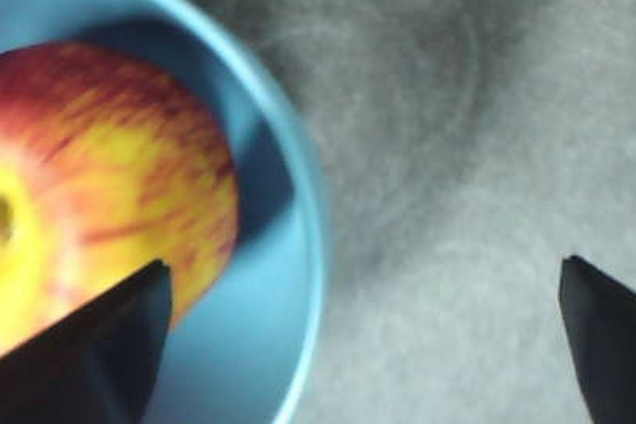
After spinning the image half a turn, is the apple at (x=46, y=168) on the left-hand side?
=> No
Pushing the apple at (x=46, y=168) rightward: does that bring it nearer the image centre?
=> Yes
